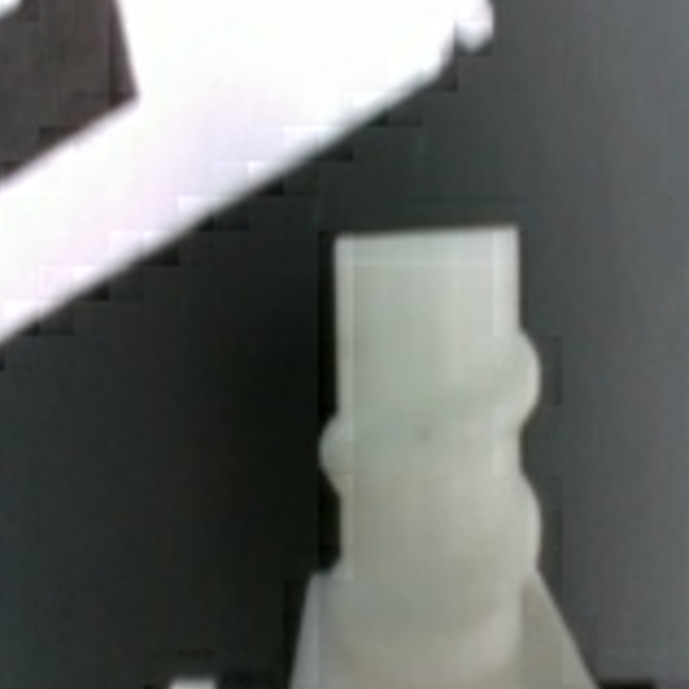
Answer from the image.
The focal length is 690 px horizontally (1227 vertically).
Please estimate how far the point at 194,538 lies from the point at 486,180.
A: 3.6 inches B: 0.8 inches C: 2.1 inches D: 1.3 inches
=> C
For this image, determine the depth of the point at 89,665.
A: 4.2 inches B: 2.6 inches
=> A
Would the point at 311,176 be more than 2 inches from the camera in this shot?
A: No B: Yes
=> B
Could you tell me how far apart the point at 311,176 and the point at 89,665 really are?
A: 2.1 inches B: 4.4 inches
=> A
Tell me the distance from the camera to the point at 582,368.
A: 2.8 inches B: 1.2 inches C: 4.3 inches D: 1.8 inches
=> C
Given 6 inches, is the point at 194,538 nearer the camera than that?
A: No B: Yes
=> B
